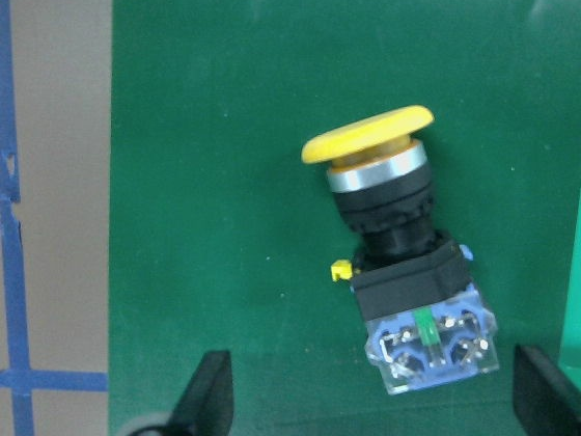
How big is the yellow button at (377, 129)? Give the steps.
Real size ≈ 4.1 cm
Endpoints: (302, 156), (430, 111)
Size in pixels = √((430 − 302)² + (156 − 111)²) = 136 px
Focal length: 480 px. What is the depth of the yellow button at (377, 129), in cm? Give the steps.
Distance from the camera = focal length × real size / size in pixels = 480 × 4.1 / 136 = 14.5 cm
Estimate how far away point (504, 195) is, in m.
0.152
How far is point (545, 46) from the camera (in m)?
0.146
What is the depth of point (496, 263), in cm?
15.5
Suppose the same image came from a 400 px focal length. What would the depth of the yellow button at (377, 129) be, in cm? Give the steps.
Distance from the camera = focal length × real size / size in pixels = 400 × 4.1 / 136 = 12.1 cm
